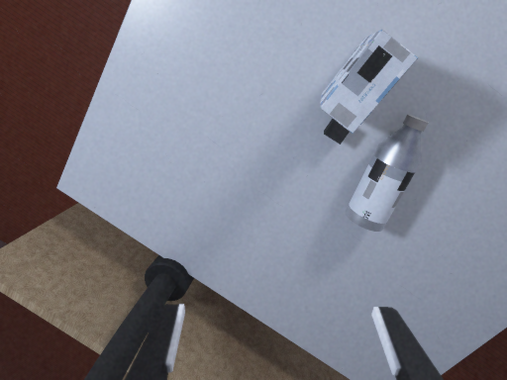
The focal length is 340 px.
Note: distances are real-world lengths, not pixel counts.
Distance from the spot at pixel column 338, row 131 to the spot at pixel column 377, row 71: 162 mm
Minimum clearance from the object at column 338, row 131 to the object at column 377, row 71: 10 mm
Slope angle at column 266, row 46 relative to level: 0 deg
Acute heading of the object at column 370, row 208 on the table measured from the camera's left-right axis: 71 deg
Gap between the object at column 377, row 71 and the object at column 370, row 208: 64 mm
